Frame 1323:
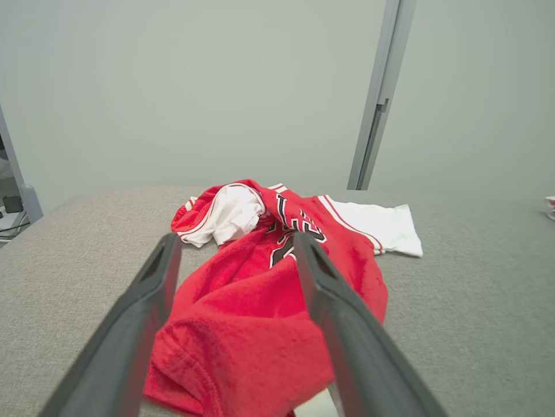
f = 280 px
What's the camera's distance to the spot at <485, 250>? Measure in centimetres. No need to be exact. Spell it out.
thirty-seven centimetres

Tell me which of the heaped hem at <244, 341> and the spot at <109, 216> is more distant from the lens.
the spot at <109, 216>

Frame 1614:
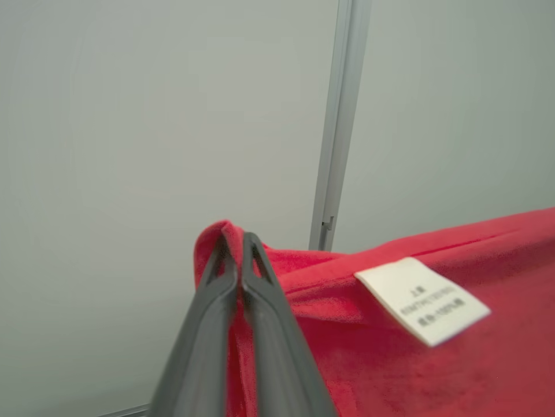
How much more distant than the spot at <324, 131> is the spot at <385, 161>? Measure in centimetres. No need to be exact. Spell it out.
ten centimetres

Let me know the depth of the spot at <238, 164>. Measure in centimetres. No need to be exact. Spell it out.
fifty-two centimetres

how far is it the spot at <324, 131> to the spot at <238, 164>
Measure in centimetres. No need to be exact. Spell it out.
nineteen centimetres

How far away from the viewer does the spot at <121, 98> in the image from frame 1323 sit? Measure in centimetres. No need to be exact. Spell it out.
seventy centimetres

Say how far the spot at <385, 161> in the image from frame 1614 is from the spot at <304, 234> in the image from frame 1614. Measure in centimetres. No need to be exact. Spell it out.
twenty-five centimetres

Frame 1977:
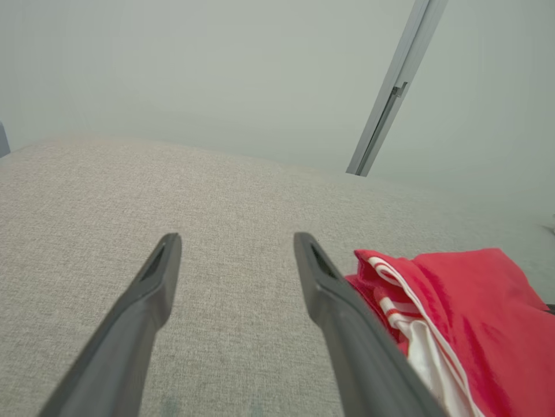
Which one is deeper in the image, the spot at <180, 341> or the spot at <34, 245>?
the spot at <34, 245>

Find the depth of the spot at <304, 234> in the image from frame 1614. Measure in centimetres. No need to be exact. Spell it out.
sixty-four centimetres

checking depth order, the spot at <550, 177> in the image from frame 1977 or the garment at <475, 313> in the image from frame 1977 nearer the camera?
the garment at <475, 313> in the image from frame 1977

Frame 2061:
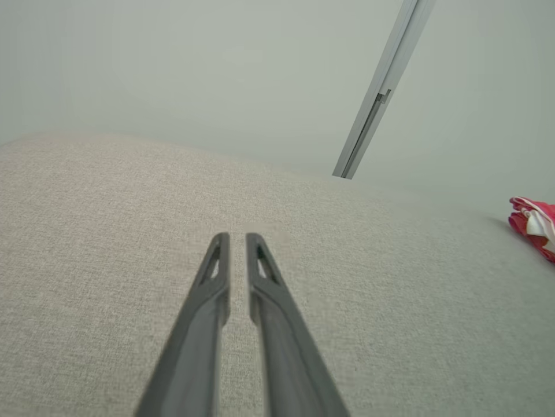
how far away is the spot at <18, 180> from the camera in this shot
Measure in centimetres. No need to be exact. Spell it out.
twenty-seven centimetres

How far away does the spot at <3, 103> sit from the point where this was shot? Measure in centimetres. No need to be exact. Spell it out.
sixty-five centimetres

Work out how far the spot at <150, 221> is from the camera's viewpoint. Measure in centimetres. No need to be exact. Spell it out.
twenty-six centimetres

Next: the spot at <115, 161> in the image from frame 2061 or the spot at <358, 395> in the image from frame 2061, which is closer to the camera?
the spot at <358, 395> in the image from frame 2061

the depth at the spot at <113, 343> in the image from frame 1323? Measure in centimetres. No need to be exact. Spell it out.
six centimetres

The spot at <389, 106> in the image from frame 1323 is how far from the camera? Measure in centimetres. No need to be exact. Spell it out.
eighty centimetres

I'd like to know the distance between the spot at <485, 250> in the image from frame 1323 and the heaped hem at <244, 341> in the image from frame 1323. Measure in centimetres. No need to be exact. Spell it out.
thirty-four centimetres

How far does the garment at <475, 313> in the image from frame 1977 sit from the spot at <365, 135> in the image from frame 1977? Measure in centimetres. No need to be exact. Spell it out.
sixty-five centimetres

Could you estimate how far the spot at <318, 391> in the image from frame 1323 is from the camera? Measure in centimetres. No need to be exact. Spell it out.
eighteen centimetres

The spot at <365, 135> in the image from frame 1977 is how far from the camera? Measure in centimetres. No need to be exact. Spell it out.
seventy-nine centimetres

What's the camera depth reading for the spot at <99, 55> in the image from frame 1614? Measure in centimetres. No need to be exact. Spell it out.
thirty-eight centimetres

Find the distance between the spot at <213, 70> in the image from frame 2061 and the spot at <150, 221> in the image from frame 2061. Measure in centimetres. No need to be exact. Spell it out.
fifty-four centimetres

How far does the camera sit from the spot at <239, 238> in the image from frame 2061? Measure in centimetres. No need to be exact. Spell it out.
twenty-seven centimetres

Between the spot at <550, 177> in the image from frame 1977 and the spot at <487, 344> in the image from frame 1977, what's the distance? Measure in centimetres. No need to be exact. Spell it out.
ninety-eight centimetres

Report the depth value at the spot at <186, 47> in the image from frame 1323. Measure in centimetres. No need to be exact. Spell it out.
sixty-seven centimetres

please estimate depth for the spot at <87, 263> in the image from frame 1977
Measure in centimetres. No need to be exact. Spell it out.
twenty centimetres

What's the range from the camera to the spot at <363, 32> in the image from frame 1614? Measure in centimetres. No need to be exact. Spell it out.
fifty-six centimetres

